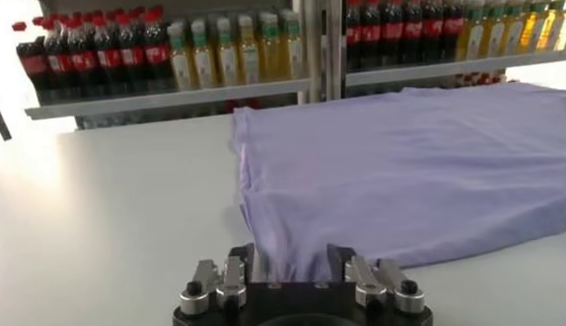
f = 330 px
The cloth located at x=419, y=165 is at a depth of three hundred fifty-five millimetres.
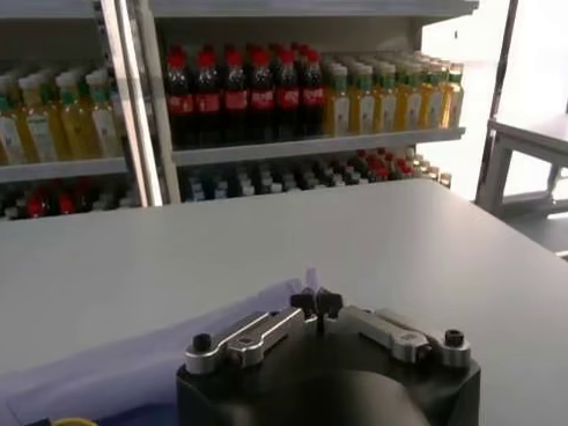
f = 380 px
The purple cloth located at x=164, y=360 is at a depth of two hundred eighty-two millimetres.
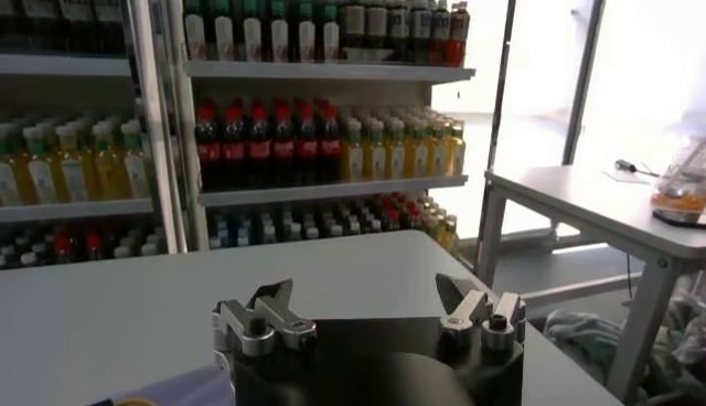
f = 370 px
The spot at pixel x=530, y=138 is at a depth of two thousand one hundred twelve millimetres.
